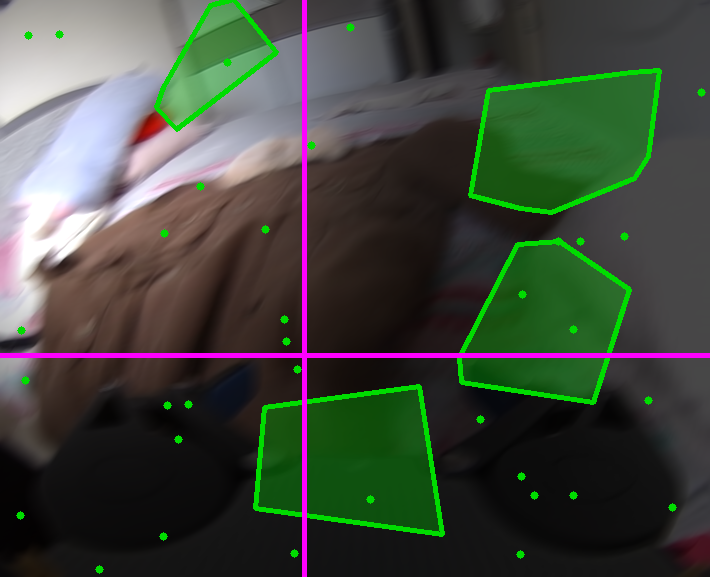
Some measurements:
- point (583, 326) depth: 16 cm
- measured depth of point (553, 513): 4 cm
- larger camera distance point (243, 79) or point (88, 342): Point (243, 79)
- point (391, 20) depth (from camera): 165 cm
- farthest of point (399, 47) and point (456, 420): Point (399, 47)
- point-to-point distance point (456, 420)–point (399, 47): 234 cm
